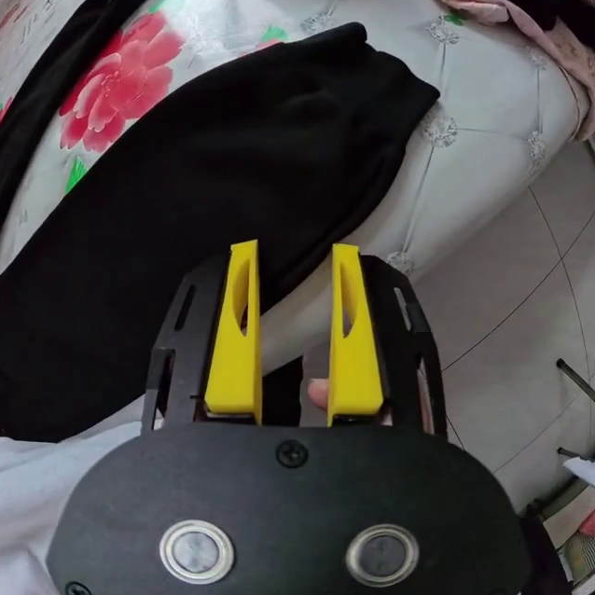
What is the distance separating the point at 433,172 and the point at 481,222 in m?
0.057

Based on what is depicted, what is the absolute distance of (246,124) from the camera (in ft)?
0.478

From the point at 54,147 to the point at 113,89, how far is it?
0.112m

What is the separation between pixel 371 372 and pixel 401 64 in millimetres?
213

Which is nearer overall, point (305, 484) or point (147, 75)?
point (305, 484)

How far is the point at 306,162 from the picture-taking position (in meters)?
0.142

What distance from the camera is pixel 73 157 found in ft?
0.636

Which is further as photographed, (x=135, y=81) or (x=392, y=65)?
(x=135, y=81)

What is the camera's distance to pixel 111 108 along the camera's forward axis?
0.596ft

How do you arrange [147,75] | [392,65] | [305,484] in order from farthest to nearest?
[147,75]
[392,65]
[305,484]

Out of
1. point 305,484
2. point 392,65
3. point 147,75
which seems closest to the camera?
point 305,484

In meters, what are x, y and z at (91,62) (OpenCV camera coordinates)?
(-0.268, -0.291, 0.175)

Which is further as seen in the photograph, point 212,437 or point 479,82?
point 479,82

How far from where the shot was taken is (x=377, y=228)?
0.171 m

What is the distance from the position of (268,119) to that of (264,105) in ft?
0.038

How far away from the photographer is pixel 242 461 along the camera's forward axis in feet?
0.161

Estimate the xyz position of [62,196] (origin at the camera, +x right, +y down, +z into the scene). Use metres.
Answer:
(-0.264, -0.101, 0.201)

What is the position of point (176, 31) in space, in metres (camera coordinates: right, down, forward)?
(-0.128, -0.279, 0.162)

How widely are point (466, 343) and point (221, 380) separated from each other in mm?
1089

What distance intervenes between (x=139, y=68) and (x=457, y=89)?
317 mm

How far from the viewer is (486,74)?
141mm

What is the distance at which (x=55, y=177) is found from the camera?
0.200 m

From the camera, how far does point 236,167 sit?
149mm
